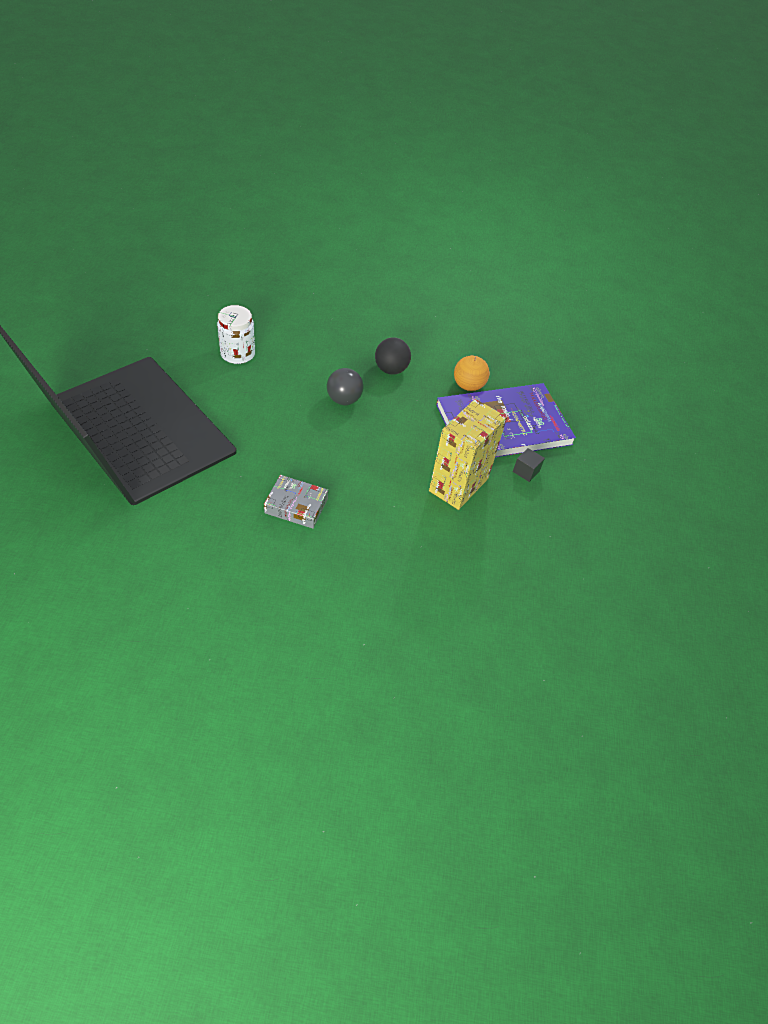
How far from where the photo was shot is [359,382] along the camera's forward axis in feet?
4.685

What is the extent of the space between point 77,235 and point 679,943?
1.796 m

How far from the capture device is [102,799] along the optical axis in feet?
3.198

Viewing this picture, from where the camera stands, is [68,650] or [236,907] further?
[68,650]

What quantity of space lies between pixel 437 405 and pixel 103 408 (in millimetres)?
638

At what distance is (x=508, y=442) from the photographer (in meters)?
1.417

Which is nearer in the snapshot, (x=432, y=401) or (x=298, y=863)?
(x=298, y=863)

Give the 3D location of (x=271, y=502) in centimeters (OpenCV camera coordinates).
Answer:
(-19.2, -1.6, 126.8)

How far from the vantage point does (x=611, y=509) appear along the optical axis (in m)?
1.364

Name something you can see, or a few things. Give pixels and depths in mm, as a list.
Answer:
- book [524, 415]: 1467 mm
- laptop [137, 426]: 1367 mm

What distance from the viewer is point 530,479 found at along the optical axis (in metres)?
1.381

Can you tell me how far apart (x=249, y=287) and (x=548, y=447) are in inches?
30.05

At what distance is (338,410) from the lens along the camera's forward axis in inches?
57.40

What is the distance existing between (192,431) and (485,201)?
3.666ft

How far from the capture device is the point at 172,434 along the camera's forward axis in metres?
1.364

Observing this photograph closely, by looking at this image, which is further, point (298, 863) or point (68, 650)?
point (68, 650)

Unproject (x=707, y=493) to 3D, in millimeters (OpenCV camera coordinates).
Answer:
(613, -35, 1410)

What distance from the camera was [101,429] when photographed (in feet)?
4.443
